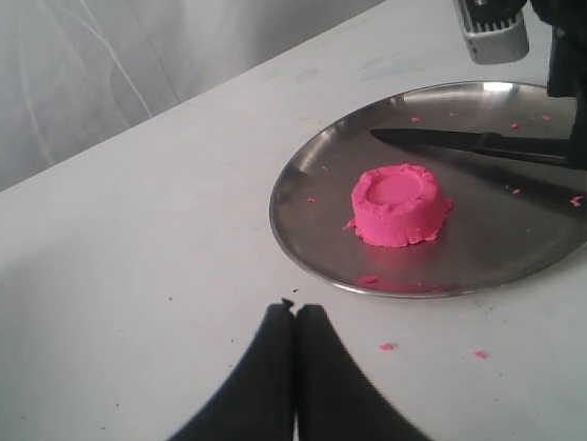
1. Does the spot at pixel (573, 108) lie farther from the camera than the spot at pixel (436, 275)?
yes
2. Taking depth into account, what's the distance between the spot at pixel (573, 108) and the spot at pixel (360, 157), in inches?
around 6.7 inches
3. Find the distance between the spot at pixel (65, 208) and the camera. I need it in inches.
around 23.3 inches
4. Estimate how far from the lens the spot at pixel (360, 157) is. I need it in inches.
around 18.1 inches
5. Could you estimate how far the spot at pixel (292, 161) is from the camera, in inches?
around 18.4 inches
